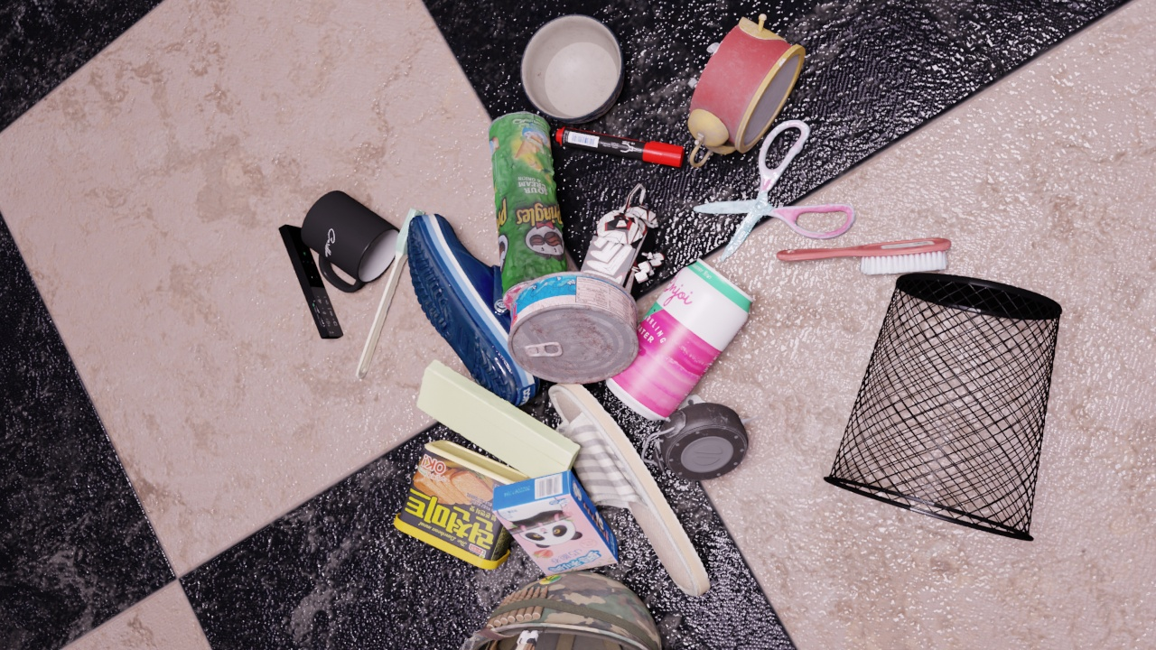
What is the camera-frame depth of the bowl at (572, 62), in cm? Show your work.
Edges: (572, 15), (572, 124)
Real size parallel to the image plane ≈ 12.1 cm
Size in the image = 124 - 15 = 109 px
Focal length ≈ 830 px
Depth = focal length × real size / size in the image = 830 × 12.1 / 109 = 92.1 cm
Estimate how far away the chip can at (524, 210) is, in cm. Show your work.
Edges: (499, 117), (511, 304)
Real size parallel to the image plane ≈ 20.2 cm
Size in the image = √((511 - 499)² + (304 - 117)²) = 187 px
Depth = focal length × real size / size in the image = 830 × 20.2 / 187 = 89.7 cm
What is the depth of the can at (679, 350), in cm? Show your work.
Edges: (724, 277), (625, 404)
Real size parallel to the image plane ≈ 17.2 cm
Size in the image = √((724 - 625)² + (404 - 277)²) = 161 px
Depth = focal length × real size / size in the image = 830 × 17.2 / 161 = 88.7 cm
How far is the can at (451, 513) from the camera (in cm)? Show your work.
Edges: (408, 491), (510, 536)
Real size parallel to the image plane ≈ 12.9 cm
Size in the image = √((510 - 408)² + (536 - 491)²) = 111 px
Depth = focal length × real size / size in the image = 830 × 12.9 / 111 = 96.5 cm
